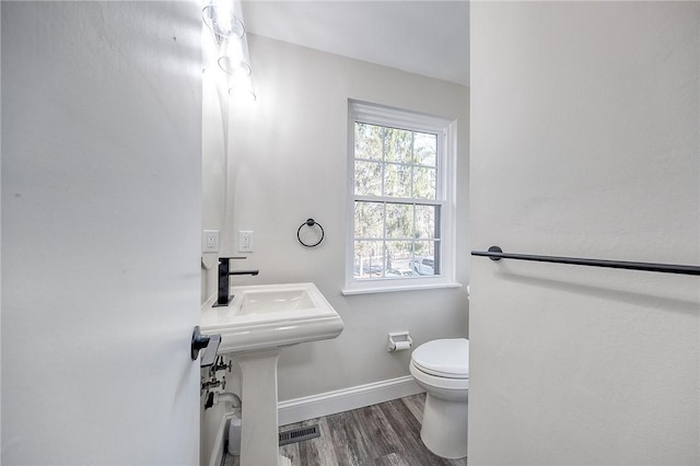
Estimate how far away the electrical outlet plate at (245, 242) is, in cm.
140.6
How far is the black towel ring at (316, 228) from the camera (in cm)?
151.4
